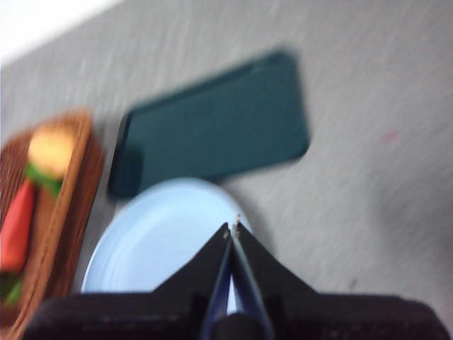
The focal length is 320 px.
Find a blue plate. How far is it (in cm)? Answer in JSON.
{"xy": [156, 241], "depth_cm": 35.3}
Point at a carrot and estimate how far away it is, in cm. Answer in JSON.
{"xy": [15, 223], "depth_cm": 44.3}
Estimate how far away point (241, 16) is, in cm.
46.9
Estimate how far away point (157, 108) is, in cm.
45.1
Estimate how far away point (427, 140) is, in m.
0.269
